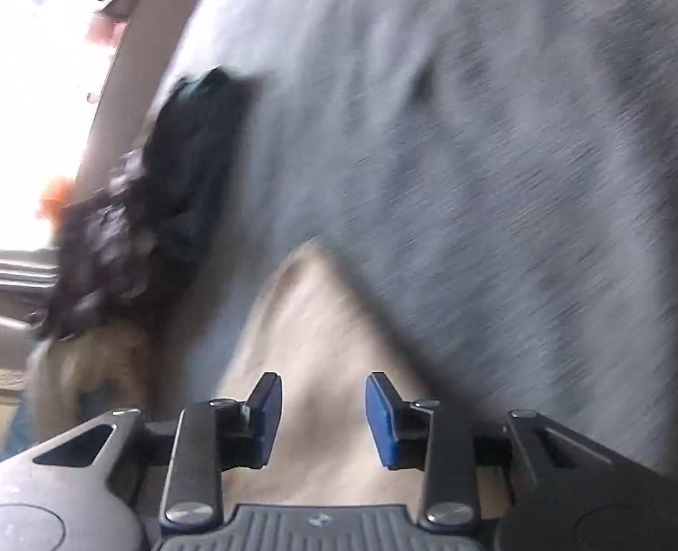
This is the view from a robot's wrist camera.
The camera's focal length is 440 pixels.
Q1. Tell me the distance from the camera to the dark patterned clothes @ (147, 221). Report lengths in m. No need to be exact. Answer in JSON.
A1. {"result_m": 0.47}

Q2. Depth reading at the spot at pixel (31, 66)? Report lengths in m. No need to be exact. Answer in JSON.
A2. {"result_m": 1.48}

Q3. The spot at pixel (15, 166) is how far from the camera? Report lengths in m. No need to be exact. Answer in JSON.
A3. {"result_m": 1.68}

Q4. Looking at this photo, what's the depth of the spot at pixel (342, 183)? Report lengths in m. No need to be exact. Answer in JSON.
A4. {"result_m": 0.29}

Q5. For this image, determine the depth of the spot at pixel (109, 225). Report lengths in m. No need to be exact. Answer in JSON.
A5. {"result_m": 0.50}

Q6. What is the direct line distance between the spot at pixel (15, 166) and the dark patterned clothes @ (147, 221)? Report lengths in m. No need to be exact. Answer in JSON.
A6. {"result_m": 1.88}

